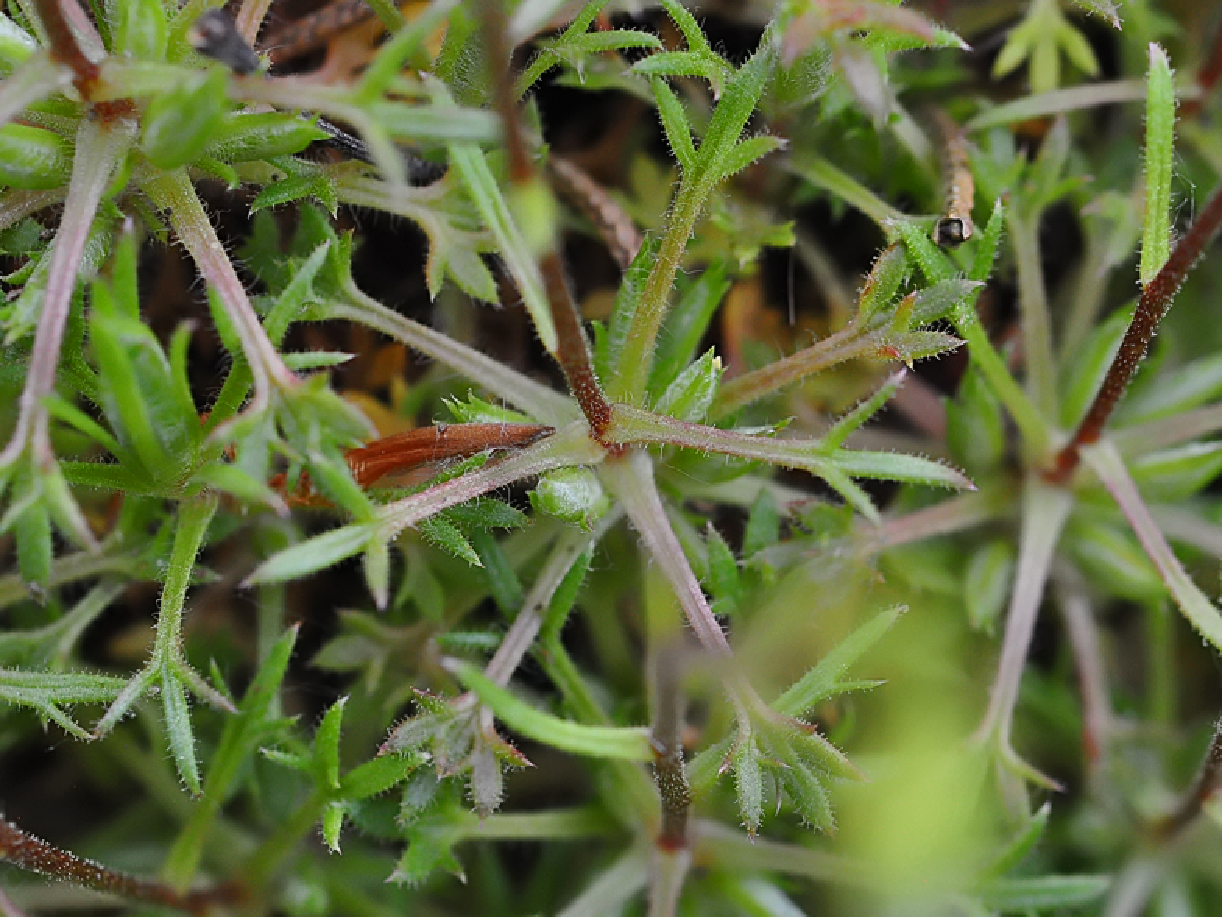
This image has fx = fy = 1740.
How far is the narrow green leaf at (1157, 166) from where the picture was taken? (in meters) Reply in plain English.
The camera is separated from the narrow green leaf at (1157, 166) by 0.073 m.
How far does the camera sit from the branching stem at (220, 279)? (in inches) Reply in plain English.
The range from the camera to the branching stem at (220, 279) is 2.6 in.
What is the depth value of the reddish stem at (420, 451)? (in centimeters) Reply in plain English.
Seen from the camera, the reddish stem at (420, 451) lies at a depth of 7.1 cm.
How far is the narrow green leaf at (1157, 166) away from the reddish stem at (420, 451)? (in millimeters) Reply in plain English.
The reddish stem at (420, 451) lies at a distance from the narrow green leaf at (1157, 166) of about 33 mm.
